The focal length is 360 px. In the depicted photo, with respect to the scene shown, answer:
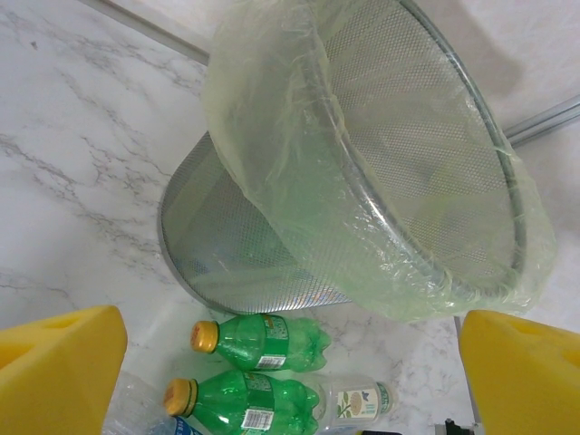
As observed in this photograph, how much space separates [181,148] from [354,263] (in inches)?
12.84

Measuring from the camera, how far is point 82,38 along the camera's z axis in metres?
0.413

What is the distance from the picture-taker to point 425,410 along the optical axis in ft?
1.879

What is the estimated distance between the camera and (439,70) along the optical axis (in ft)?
1.138

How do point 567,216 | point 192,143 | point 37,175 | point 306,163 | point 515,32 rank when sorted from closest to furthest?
point 306,163
point 37,175
point 192,143
point 515,32
point 567,216

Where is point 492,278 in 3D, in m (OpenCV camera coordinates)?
(0.140, 0.043, 0.241)

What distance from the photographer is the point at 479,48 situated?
1.817ft

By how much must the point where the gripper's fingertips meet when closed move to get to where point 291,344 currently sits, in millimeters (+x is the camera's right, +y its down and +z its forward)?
(2, 109, 285)

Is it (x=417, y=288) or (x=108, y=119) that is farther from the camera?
(x=108, y=119)

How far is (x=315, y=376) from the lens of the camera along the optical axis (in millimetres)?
434

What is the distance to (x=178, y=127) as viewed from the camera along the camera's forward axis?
0.457 meters

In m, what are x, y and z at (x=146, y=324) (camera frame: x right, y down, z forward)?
(-0.142, 0.109, 0.352)

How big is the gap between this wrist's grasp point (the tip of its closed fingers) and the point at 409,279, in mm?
108

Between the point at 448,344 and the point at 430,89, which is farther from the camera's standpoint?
the point at 448,344

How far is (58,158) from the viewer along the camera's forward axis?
353 mm

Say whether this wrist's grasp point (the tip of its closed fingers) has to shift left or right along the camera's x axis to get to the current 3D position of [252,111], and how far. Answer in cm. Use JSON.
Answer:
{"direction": "left", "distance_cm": 2.2}

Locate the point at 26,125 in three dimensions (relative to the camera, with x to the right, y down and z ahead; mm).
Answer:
(-257, -89, 345)

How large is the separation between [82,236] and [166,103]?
204 millimetres

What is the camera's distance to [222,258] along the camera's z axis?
0.308m

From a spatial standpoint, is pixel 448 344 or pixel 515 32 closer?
pixel 515 32

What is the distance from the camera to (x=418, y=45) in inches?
13.28

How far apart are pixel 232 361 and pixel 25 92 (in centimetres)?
34.2

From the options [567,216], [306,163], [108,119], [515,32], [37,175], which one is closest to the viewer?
[306,163]

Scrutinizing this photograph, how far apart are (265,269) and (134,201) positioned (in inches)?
7.66

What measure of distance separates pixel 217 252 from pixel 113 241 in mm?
127

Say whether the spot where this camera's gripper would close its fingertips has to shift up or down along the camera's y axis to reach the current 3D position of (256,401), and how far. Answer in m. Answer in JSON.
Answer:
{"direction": "down", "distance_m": 0.145}

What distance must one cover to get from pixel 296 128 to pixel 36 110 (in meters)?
0.320
